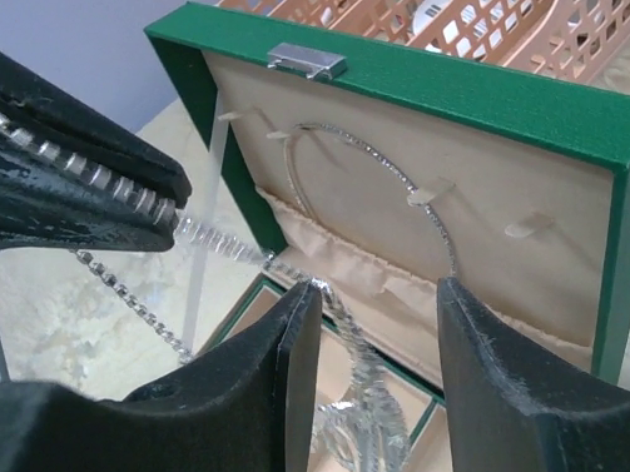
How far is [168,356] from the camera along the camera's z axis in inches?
17.98

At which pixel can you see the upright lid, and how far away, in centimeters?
(544,110), 13.9 centimeters

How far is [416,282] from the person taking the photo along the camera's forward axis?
26.4 centimetres

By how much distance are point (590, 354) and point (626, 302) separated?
3.6 centimetres

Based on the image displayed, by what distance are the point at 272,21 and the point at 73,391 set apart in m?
0.208

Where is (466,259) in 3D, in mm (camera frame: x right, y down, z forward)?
(66, 10, 230)

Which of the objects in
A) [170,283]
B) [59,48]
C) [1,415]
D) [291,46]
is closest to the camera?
[1,415]

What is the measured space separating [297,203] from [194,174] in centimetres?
28.0

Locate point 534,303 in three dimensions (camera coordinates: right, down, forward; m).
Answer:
(0.089, 0.028, 0.211)

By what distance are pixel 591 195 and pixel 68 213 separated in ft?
0.448

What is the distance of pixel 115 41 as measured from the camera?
2.035ft

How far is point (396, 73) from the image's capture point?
17.2 cm

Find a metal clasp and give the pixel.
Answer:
(306,60)

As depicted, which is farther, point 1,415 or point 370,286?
point 370,286

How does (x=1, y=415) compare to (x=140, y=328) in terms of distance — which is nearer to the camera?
(x=1, y=415)

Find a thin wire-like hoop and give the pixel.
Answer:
(368, 148)

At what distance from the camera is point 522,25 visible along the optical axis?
44.3 centimetres

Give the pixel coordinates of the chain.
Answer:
(218, 244)

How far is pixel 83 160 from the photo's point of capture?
95mm

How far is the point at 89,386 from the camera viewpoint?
0.480m

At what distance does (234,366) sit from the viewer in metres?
0.087
